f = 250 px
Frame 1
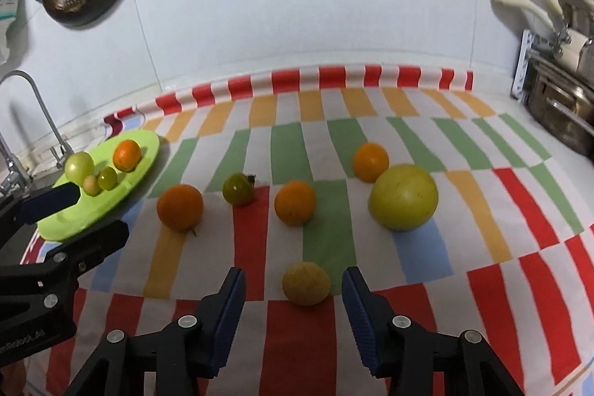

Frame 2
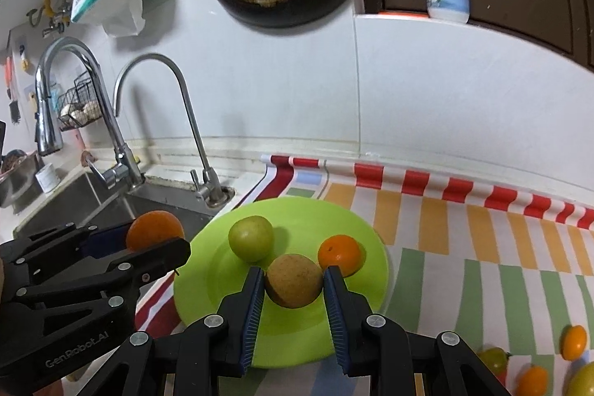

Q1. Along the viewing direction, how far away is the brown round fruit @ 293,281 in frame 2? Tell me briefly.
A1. 11.0 cm.

